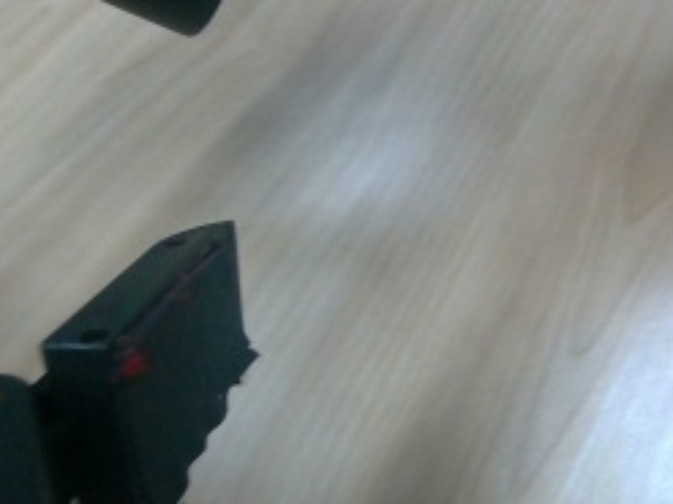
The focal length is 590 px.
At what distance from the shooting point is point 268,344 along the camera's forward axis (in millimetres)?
209

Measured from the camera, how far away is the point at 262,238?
8.99 inches

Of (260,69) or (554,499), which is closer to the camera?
(554,499)

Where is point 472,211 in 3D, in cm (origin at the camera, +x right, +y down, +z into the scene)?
(5.2, -1.6, 22.2)

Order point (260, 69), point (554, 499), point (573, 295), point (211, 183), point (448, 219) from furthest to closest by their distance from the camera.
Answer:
1. point (260, 69)
2. point (211, 183)
3. point (448, 219)
4. point (573, 295)
5. point (554, 499)

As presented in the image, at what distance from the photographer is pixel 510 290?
0.206m

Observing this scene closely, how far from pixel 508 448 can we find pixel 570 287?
61 mm

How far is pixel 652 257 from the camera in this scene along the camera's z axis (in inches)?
8.00

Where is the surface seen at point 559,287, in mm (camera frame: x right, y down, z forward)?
(80, 13, 203)

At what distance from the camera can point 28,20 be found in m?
0.299

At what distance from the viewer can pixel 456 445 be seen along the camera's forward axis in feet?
0.609

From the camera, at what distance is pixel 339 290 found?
21.5 centimetres

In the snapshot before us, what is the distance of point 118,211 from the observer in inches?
9.54

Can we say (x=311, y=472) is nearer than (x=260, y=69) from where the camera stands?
Yes

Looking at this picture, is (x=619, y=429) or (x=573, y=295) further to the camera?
(x=573, y=295)

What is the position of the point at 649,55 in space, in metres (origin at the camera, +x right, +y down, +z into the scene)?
(0.139, -0.087, 0.244)

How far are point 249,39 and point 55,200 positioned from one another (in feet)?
0.353

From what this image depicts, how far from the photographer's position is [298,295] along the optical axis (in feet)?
0.708

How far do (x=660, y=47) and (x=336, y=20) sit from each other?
0.485ft

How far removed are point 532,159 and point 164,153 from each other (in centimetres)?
14.9

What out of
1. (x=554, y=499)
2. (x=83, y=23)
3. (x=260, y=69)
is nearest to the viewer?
(x=554, y=499)

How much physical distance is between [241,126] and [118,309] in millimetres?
186

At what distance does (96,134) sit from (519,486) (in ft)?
0.703
